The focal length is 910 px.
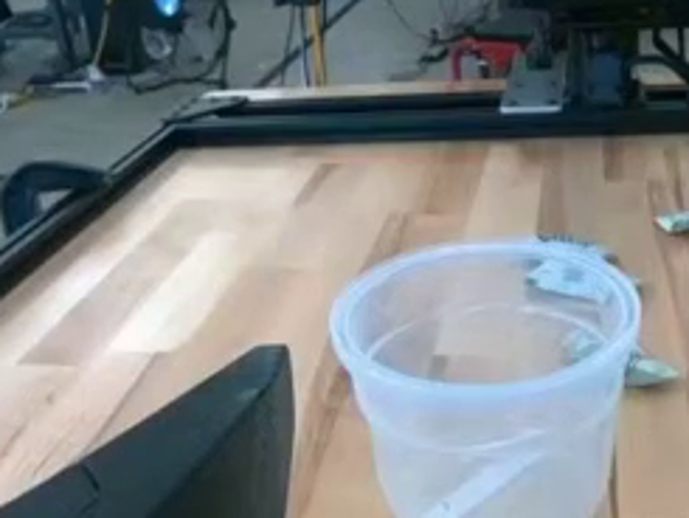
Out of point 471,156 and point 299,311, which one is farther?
point 471,156

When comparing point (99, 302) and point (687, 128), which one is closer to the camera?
point (99, 302)

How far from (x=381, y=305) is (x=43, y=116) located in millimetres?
3028

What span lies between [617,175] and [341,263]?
0.15 m

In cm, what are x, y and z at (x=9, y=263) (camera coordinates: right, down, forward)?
(-16.5, 0.2, 46.7)

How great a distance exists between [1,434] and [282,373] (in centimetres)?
29.9

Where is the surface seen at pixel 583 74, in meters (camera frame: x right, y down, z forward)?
(0.149, -0.114, 0.551)

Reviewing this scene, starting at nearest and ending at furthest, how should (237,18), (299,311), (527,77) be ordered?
(299,311)
(527,77)
(237,18)

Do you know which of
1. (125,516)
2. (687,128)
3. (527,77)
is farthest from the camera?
(527,77)

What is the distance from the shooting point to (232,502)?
0.08 m

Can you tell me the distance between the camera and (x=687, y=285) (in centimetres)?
37.6

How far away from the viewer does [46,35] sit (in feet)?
11.28

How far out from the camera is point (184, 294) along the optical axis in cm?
43.4

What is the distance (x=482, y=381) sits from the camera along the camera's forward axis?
28.0cm

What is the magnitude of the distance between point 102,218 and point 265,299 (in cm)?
14.3

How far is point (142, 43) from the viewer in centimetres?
331.4

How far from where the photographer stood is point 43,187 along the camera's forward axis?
57.0 centimetres

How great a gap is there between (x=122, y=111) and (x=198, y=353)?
2.75 meters

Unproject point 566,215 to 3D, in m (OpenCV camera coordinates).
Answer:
(0.110, -0.022, 0.441)

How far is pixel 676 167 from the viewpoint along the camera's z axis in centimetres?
46.8

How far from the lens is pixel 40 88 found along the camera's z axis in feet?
10.91

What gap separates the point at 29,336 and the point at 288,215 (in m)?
0.14

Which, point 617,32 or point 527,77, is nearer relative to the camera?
point 617,32
